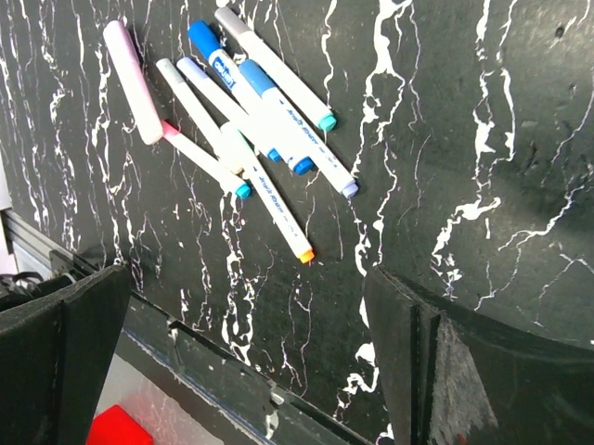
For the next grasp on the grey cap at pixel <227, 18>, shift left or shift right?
For the grey cap at pixel <227, 18>, it's left.

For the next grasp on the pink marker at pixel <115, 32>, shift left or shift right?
For the pink marker at pixel <115, 32>, it's left.

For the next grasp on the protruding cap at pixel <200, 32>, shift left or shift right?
For the protruding cap at pixel <200, 32>, it's left.

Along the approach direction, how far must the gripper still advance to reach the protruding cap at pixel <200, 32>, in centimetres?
Approximately 21.9 cm.

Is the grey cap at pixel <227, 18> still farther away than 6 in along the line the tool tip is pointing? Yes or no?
Yes

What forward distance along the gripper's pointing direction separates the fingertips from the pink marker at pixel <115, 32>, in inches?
Around 11.2 in forward.

